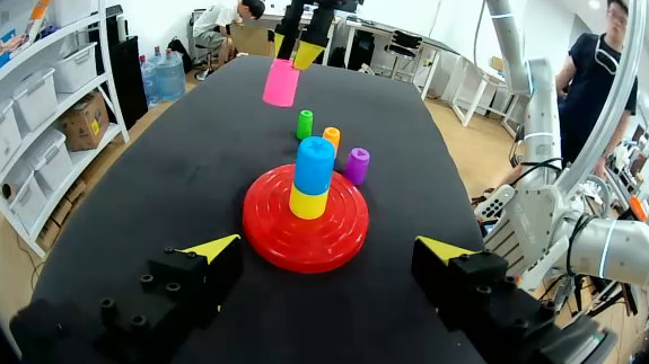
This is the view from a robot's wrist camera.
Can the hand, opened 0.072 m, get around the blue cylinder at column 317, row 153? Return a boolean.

true

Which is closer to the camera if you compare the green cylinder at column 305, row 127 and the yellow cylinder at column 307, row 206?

the yellow cylinder

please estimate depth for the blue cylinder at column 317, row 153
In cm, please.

~24.1 cm

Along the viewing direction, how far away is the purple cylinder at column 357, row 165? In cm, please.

~36.7 cm

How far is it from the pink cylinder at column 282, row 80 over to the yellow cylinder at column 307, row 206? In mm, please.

~158 mm

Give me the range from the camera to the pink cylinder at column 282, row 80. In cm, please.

~28.3 cm

